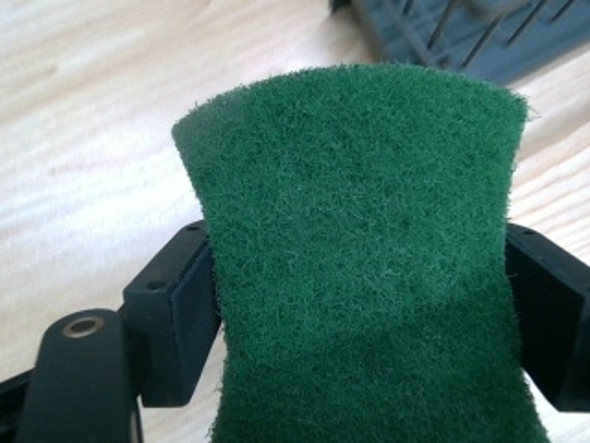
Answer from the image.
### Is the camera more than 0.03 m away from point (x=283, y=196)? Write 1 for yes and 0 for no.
1

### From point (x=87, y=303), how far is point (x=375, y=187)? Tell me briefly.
My estimate is 0.20 m.

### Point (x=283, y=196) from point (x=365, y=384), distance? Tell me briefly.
approx 0.03 m

